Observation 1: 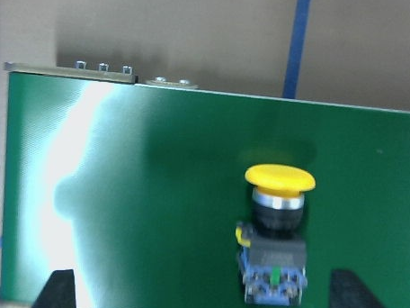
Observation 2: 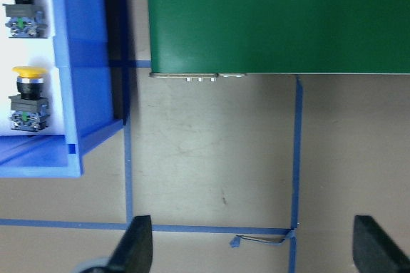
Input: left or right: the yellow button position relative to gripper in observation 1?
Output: right
